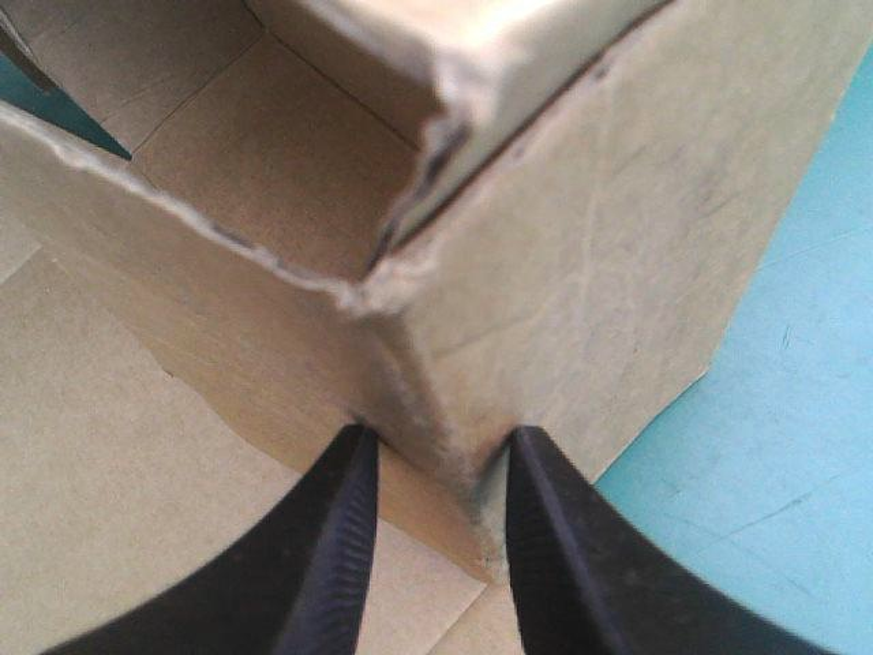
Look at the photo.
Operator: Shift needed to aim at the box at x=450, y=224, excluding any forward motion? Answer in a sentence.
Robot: Relative to where the gripper currently aims, the box at x=450, y=224 lies 0.0 cm to the right and 5.5 cm up.
